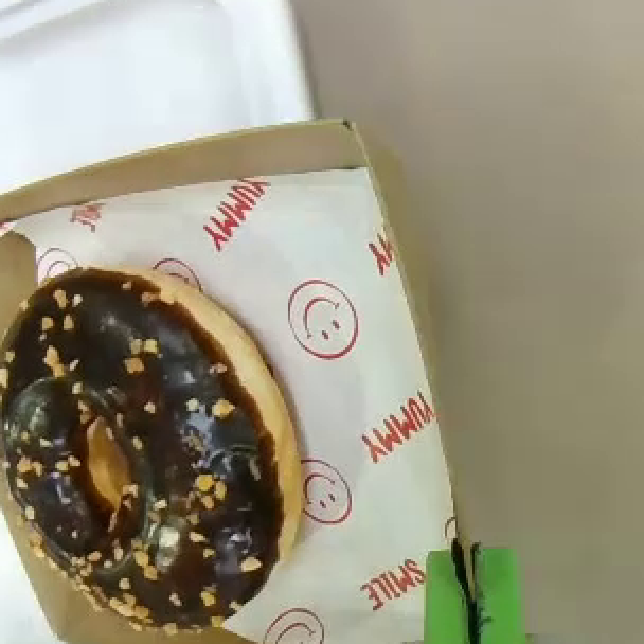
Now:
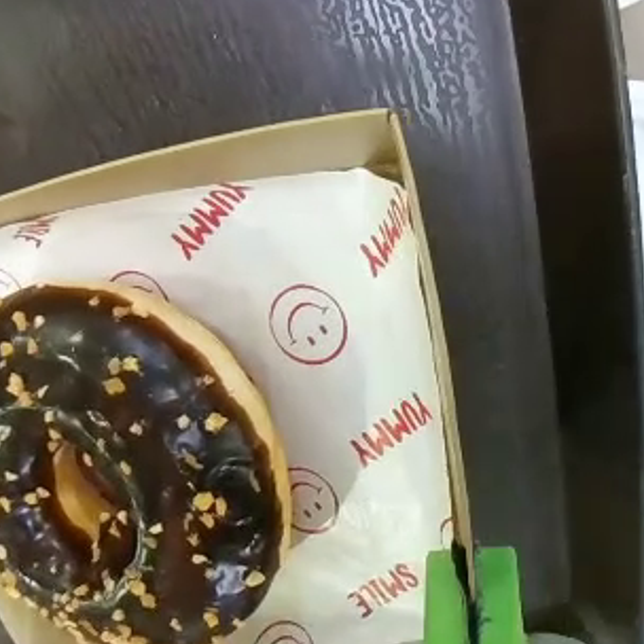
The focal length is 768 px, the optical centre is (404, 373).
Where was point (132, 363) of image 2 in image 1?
moved
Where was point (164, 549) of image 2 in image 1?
moved
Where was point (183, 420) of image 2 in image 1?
moved
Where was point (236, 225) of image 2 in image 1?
moved
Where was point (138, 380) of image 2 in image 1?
moved
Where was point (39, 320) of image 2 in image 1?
moved
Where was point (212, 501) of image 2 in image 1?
moved
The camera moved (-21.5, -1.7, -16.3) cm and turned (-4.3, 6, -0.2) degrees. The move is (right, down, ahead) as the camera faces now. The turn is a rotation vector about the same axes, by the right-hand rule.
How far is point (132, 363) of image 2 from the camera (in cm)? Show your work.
Match in image 1: it moved, so can't triangulate
Estimated depth ~ 14.6 cm
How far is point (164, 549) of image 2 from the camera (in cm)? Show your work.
Match in image 1: it moved, so can't triangulate
Estimated depth ~ 15.3 cm
